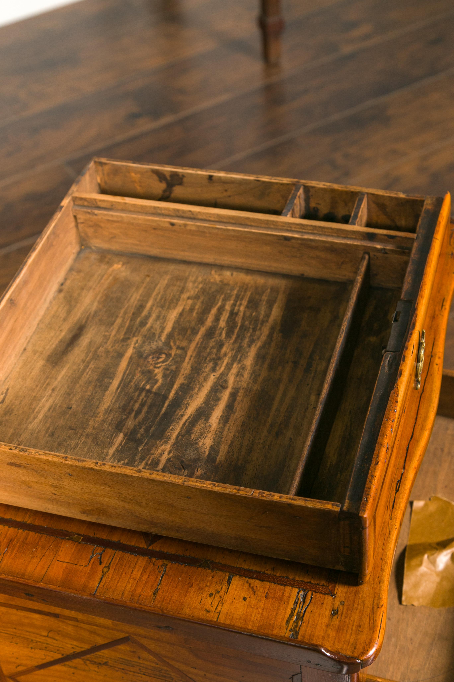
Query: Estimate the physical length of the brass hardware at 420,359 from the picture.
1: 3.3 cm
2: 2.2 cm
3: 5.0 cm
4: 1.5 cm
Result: 3
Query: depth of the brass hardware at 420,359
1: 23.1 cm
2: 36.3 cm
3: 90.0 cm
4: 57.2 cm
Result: 3
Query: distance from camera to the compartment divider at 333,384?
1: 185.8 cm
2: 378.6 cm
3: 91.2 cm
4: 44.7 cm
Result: 3
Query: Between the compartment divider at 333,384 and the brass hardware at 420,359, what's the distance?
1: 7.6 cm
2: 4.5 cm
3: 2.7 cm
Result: 1
